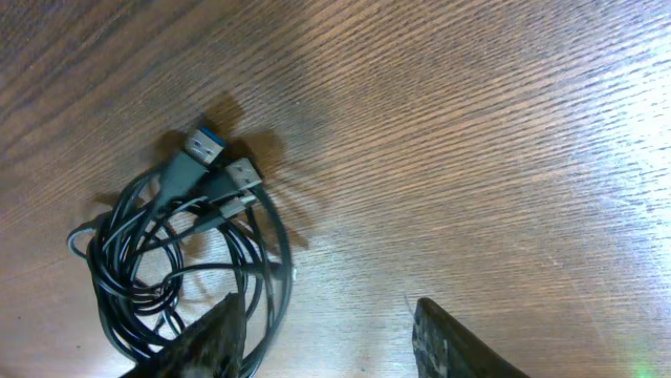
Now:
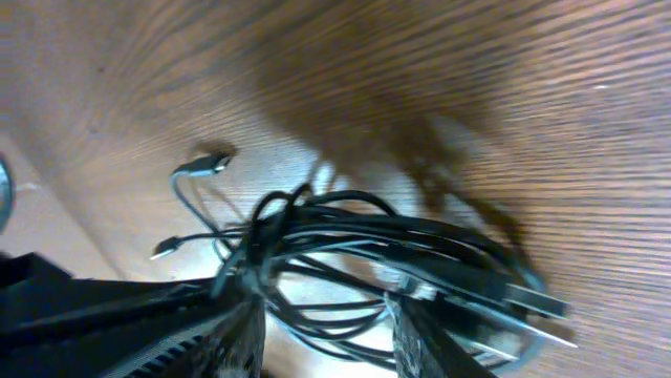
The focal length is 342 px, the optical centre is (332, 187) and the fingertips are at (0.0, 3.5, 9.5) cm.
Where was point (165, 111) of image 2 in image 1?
[27, 176]
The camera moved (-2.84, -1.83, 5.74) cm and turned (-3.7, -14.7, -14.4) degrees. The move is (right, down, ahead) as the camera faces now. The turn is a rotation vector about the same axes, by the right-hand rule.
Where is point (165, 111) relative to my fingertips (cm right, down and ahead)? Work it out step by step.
Same point in image 1: (27, 176)
Lens distortion: small
Without the rotation = (27, 176) rotated by (3.7, 14.7, 14.4) degrees = (167, 103)
Parallax in y = 103 - 111 = -8 px, too small to triangulate
Estimated depth ≈ 20.9 cm
Right of the camera = (x - centre x) × depth / focal length = (165 - 332) × 20.9 / 342 = -10.2 cm
Down from the camera = (y - centre y) × depth / focal length = (111 - 187) × 20.9 / 342 = -4.6 cm
From the fingertips = (right, down, depth) - fingertips = (-10.2, -4.6, 20.9) - (0.0, 3.5, 9.5) = (-10.2, -8.1, 11.4) cm
Is that point where the fingertips would close? no
